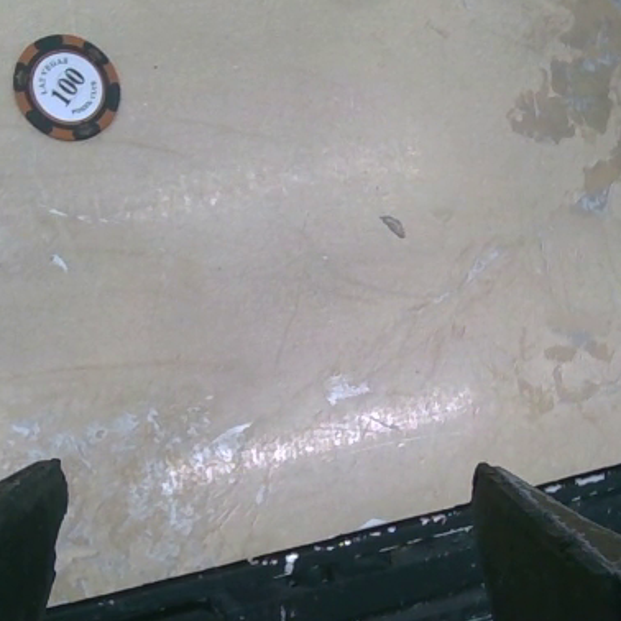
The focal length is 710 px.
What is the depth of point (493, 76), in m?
0.331
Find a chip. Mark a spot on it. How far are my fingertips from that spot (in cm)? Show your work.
Where the fingertips would meet: at (268, 477), depth ≈ 14.8 cm
Chip: at (66, 71), depth ≈ 27.4 cm
Ahead = object depth - fingertip depth = 27.4 - 14.8 = 12.6 cm
Right of the fingertips ≈ -8.6 cm
Down from the fingertips ≈ -13.7 cm
Distance = √(ahead² + right² + down²) = √(12.6² + (-8.6)² + (-13.7)²) = 20.5 cm
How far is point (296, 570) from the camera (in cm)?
32.9
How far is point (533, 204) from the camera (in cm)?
34.6
